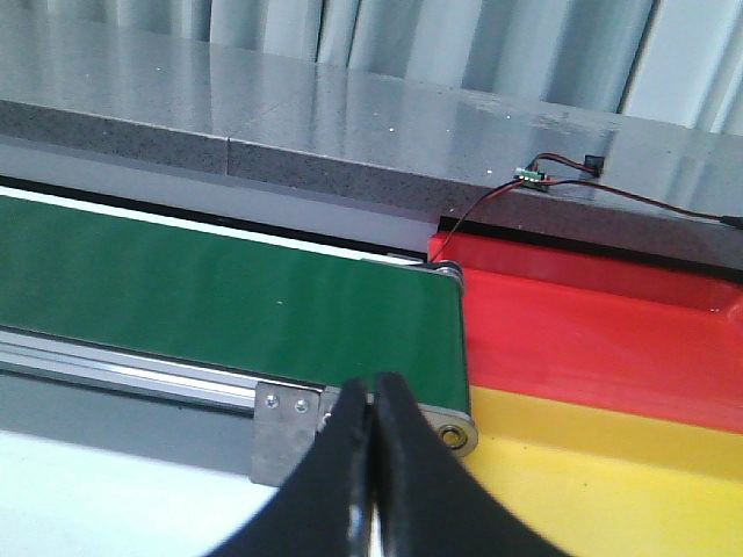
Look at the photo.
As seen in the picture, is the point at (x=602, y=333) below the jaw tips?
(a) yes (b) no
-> b
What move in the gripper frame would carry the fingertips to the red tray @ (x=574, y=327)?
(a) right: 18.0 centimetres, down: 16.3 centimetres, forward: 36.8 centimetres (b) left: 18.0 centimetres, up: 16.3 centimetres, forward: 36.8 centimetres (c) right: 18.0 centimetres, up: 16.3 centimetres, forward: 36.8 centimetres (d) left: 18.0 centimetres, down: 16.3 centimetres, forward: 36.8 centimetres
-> a
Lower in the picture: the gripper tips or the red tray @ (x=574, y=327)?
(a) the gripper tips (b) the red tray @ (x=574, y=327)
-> a
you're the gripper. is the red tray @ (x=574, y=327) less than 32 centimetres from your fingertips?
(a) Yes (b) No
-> b
